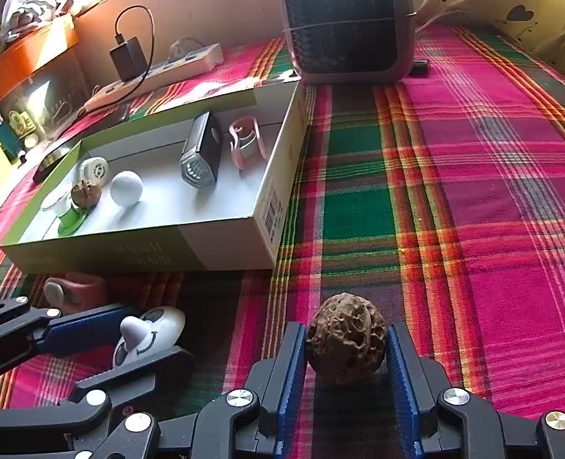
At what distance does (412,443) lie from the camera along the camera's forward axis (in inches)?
2.51

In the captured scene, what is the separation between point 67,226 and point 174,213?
0.376 feet

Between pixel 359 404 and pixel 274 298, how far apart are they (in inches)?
2.49

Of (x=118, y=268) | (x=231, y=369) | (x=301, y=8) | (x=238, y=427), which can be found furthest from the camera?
(x=301, y=8)

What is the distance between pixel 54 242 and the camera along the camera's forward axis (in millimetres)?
183

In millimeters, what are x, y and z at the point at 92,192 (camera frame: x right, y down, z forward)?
(-161, -32, 254)

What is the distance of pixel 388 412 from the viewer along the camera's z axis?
10.6 cm

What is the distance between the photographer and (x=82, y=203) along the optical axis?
0.251 metres

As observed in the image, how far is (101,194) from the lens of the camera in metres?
0.264

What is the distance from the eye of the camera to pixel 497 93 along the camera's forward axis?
0.240 m

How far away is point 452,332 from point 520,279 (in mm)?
43

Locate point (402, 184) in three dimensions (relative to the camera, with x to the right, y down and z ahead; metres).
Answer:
(0.067, -0.026, 0.184)

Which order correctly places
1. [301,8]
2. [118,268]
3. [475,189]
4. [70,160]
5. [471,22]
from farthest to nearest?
1. [471,22]
2. [70,160]
3. [301,8]
4. [118,268]
5. [475,189]

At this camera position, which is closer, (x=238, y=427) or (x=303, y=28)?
(x=238, y=427)

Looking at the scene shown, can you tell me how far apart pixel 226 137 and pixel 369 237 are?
16.0 centimetres

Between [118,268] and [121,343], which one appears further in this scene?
[118,268]

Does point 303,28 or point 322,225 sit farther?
point 303,28

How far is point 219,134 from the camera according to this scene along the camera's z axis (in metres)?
0.261

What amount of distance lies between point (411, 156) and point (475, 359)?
0.134 m

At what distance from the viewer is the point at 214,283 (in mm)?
172

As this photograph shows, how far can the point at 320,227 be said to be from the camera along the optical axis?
0.178 m

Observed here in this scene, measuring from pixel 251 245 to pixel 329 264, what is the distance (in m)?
0.038

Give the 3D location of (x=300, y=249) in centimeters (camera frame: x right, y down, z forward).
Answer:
(0.9, 1.0, 17.2)
